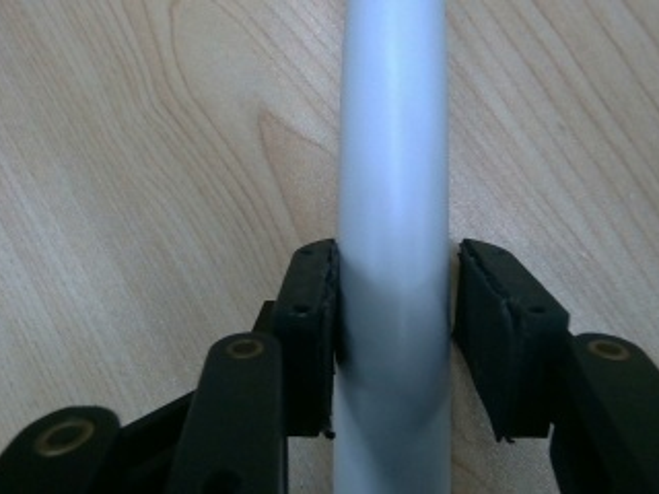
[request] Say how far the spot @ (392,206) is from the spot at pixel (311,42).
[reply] 59mm
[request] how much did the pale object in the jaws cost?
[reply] Can't tell from a photo
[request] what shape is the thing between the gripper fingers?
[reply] It's a long, straight rod with a smooth, rounded surface.
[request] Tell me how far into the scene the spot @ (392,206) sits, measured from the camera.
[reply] 86mm
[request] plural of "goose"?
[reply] geese
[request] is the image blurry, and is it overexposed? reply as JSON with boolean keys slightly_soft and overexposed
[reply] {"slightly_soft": true, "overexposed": false}
